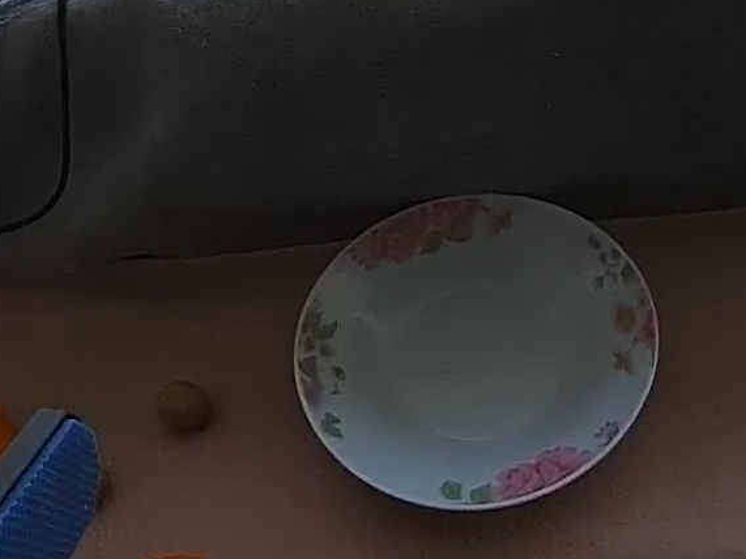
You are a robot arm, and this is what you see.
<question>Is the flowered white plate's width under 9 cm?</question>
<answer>no</answer>
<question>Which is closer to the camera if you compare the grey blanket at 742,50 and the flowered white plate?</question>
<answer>grey blanket</answer>
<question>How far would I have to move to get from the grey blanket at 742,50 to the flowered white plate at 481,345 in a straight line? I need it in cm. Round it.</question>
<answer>20</answer>
